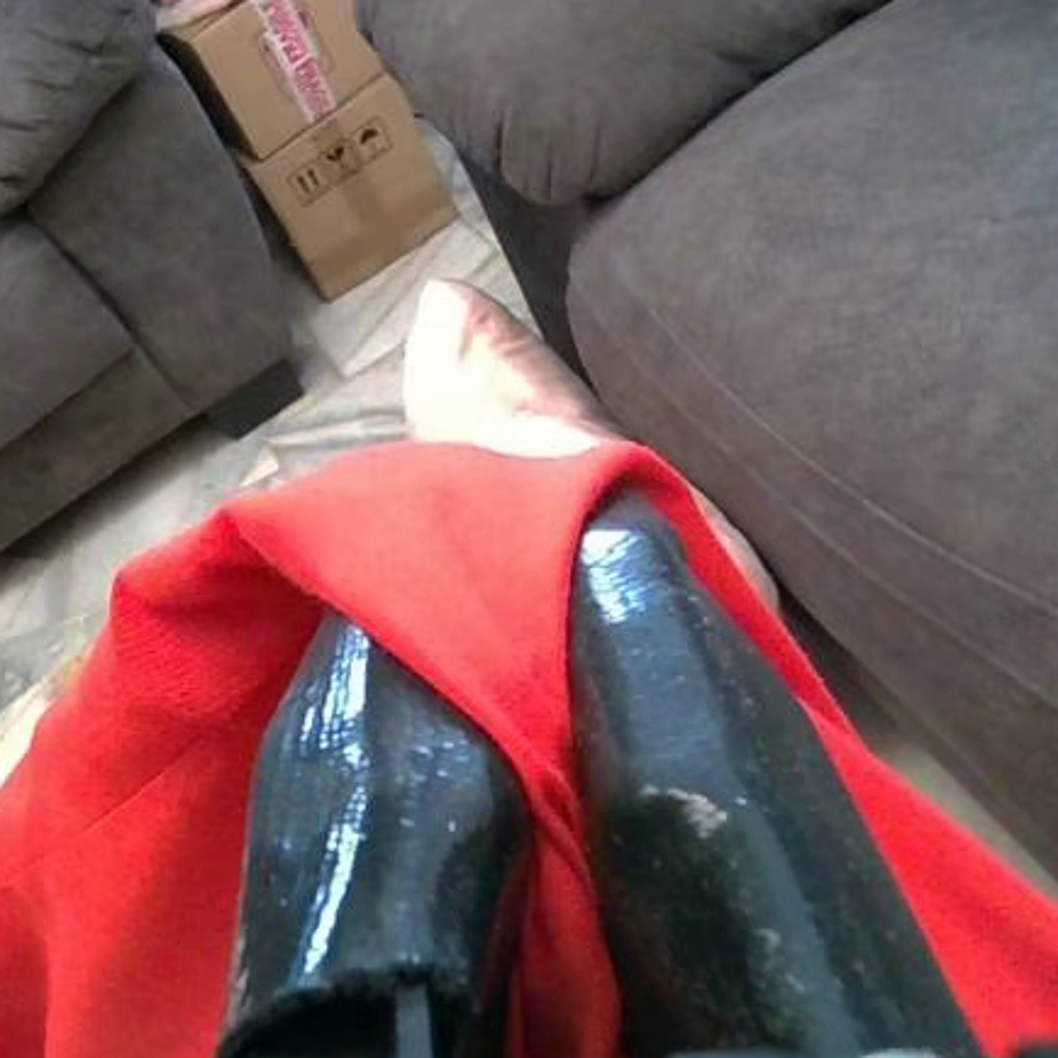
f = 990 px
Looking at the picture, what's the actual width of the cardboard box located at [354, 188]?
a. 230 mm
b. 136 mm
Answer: a
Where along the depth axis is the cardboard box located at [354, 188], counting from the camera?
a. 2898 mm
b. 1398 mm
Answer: b
